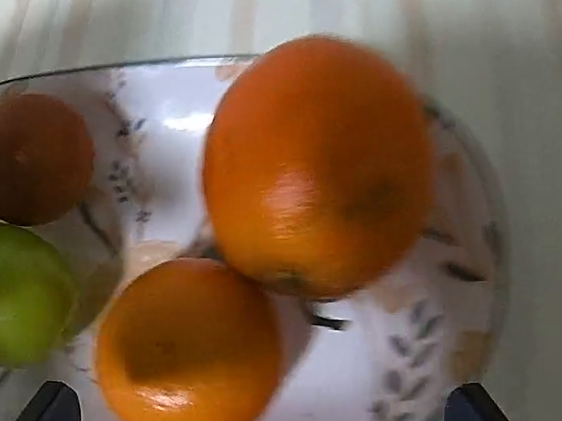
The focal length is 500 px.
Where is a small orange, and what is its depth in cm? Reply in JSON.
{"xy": [189, 353], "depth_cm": 14.1}
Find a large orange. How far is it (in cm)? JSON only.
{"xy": [318, 177], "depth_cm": 12.7}
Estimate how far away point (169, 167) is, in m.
0.207
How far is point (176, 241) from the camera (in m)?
0.201
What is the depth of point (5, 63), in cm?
24.1
